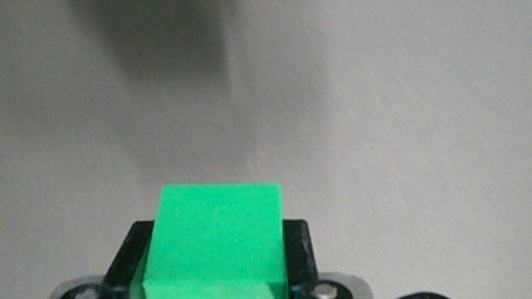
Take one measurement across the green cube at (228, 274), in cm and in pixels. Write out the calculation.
Physical size ≈ 3.5 cm
Edge pixels: (145, 276), (285, 274)
Apparent size = √((285 − 145)² + (276 − 274)²) = 140 px
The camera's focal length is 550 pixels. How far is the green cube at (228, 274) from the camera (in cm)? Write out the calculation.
Depth = focal length × physical size ÷ apparent size = 550 × 3.5 ÷ 140 = 13.8 cm
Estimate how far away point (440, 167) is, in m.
0.215
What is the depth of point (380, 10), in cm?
17.7
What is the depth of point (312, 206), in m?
0.223
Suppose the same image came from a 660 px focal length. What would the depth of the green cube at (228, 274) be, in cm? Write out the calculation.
Depth = focal length × physical size ÷ apparent size = 660 × 3.5 ÷ 140 = 16.5 cm
